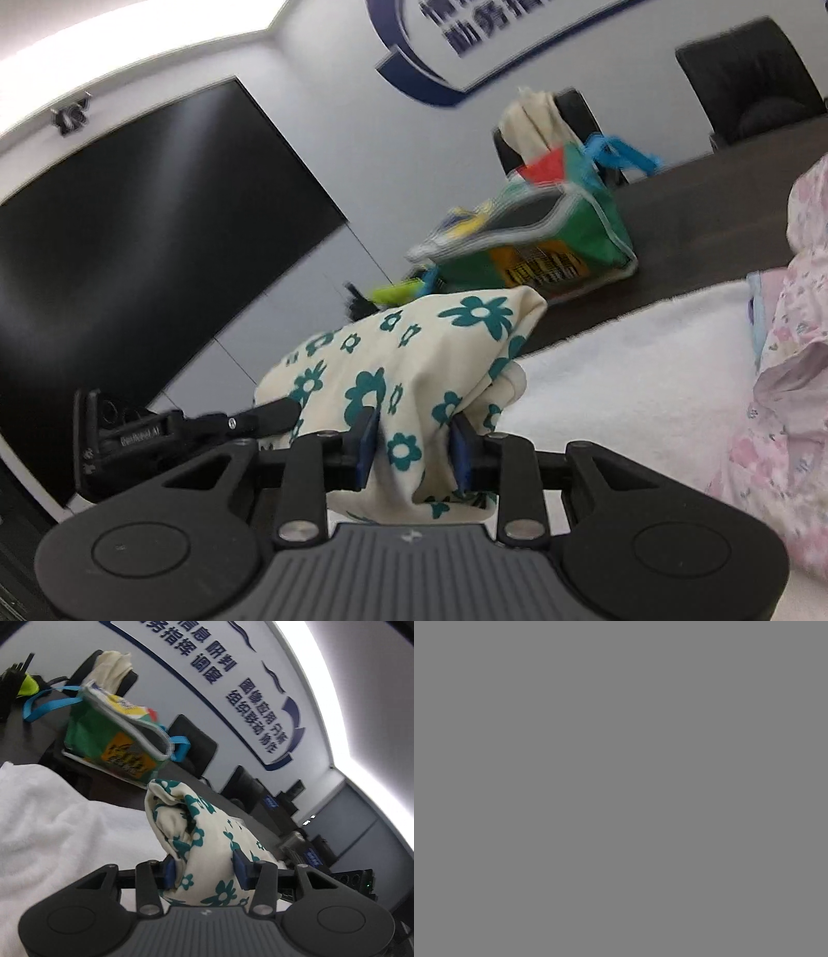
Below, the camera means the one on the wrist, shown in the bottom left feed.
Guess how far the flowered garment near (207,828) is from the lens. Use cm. 13.2cm
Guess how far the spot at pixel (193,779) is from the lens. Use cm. 95.5cm
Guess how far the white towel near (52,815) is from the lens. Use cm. 19.6cm
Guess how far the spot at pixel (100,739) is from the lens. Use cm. 35.0cm
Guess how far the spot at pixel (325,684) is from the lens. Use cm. 216.0cm
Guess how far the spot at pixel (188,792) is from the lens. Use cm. 14.3cm
